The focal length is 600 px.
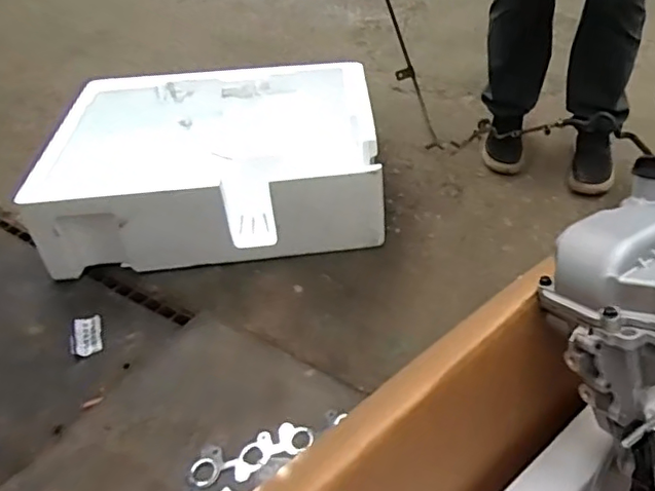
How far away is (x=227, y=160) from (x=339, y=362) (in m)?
0.635

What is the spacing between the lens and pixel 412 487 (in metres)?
0.592

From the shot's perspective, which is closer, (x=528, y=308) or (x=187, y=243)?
(x=528, y=308)

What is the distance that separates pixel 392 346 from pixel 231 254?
0.406 metres

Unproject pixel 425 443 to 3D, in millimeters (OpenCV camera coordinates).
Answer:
(92, 179, 571)

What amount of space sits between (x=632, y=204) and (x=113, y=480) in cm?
88.7

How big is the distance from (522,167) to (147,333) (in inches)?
38.49

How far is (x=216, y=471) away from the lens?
3.380 ft

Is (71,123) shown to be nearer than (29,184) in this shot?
No

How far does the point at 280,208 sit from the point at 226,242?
14.6cm

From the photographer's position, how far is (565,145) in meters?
1.545

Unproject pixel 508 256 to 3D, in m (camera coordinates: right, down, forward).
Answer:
(0.405, 0.024, 1.321)

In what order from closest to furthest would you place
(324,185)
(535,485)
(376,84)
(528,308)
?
(528,308)
(535,485)
(324,185)
(376,84)

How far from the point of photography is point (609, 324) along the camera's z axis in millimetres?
522

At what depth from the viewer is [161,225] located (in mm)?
1311

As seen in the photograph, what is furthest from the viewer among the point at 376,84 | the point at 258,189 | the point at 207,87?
the point at 376,84

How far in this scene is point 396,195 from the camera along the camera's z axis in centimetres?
150.4

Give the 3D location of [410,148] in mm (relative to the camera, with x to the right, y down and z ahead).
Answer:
(241, -281, 1707)

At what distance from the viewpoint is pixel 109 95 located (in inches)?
62.60

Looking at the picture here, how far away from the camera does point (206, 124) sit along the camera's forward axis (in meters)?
1.670

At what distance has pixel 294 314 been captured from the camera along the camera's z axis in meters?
1.274

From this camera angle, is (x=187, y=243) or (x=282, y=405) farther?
(x=187, y=243)

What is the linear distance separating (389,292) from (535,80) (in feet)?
2.310
